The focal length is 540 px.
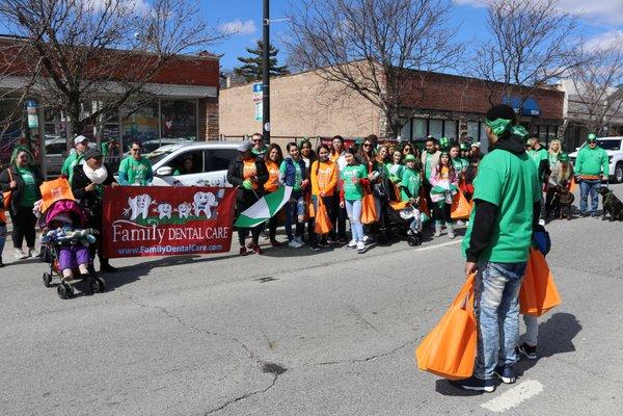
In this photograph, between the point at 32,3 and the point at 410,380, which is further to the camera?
the point at 32,3

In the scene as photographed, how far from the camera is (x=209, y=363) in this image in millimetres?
4348

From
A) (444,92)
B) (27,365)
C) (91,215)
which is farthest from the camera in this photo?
(444,92)

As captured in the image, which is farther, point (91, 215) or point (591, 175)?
point (591, 175)

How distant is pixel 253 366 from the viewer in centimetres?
430

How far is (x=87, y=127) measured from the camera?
11.8m

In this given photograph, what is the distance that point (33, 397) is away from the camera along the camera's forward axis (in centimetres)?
380

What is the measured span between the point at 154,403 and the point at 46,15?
28.3ft

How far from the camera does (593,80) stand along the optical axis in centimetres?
3369

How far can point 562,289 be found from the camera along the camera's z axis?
21.5ft

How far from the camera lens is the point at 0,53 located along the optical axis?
44.3ft

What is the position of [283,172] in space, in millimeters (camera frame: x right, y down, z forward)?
(-444, -578, 8781)

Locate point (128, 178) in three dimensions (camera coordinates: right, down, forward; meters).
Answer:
(-3.18, -0.51, 9.45)

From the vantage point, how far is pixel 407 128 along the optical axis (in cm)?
2680

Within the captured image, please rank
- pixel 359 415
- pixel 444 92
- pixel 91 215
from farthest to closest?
pixel 444 92
pixel 91 215
pixel 359 415

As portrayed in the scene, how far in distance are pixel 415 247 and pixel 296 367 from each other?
5.26m

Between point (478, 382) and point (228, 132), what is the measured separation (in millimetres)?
37223

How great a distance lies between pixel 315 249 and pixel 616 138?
63.1 ft

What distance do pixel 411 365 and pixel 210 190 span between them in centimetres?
461

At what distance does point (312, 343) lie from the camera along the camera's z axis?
4.77 metres

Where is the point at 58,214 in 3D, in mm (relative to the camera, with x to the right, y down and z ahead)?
(-2941, 79, 6328)

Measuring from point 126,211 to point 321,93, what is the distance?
21847 millimetres

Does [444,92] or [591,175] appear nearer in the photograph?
[591,175]
